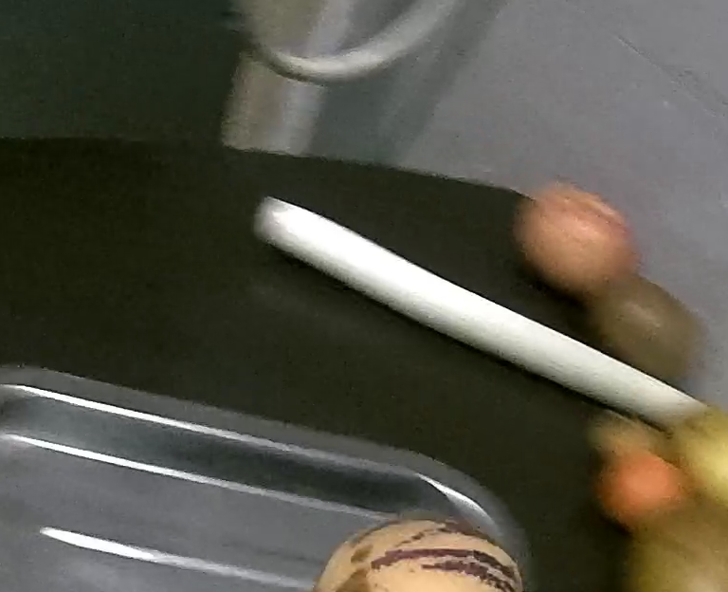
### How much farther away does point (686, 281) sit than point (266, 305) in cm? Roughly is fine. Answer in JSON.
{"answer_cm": 5}

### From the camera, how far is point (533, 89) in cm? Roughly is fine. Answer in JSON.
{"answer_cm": 50}

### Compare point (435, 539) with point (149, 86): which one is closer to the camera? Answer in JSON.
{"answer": "point (435, 539)"}

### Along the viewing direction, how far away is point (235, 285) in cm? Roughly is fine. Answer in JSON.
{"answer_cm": 31}

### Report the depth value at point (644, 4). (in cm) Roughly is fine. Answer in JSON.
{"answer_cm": 40}

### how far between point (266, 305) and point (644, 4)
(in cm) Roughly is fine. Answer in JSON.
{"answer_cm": 30}

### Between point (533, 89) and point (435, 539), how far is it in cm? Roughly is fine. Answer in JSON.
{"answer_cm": 44}

